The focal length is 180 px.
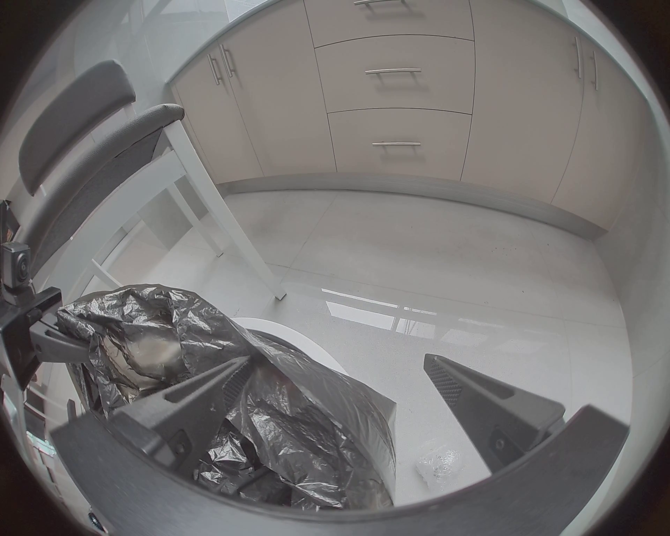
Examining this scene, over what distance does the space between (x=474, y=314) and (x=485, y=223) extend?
0.38 metres

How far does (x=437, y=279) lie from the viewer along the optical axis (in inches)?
16.42

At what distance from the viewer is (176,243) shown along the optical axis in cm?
77.1

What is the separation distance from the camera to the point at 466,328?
0.33 metres

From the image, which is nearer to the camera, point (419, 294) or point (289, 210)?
point (419, 294)

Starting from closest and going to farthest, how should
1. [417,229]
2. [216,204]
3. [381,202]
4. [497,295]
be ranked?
1. [216,204]
2. [497,295]
3. [417,229]
4. [381,202]

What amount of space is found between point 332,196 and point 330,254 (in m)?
0.36

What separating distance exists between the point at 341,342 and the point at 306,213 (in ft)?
1.71

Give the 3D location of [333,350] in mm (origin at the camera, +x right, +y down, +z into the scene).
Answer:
(-3, 170, 355)

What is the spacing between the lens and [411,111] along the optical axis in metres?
0.40

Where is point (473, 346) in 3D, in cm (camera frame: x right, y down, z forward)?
(28.6, 16.3, 30.0)

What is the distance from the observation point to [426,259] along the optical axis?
462mm

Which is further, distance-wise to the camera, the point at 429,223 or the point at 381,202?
the point at 381,202

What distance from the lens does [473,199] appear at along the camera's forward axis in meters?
0.57

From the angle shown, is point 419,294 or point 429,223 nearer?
point 419,294

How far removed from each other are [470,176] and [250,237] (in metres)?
0.83

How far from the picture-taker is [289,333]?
0.14m

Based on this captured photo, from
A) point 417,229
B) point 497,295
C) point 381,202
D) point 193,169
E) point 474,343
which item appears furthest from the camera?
point 381,202

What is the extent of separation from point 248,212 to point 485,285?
964 mm

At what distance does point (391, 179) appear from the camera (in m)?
0.65

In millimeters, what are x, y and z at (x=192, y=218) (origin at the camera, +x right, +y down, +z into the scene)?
(-475, -163, 489)

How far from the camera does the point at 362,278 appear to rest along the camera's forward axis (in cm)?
45.9

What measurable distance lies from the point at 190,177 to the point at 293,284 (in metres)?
0.35
